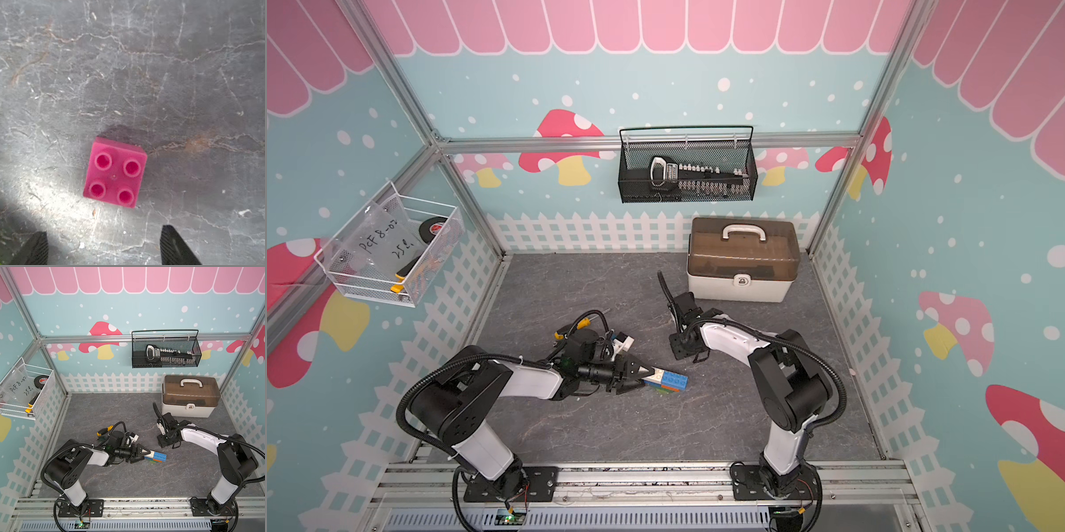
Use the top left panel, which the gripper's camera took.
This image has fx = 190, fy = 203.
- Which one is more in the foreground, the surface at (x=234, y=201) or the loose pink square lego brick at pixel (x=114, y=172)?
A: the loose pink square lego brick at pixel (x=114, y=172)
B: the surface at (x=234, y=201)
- A
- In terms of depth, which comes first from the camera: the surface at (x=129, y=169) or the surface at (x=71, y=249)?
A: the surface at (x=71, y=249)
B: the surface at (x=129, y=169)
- B
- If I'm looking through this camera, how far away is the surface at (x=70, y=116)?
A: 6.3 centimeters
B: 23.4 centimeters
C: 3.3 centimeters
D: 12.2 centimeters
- D
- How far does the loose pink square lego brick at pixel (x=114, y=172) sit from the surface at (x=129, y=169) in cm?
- 0.8 centimeters
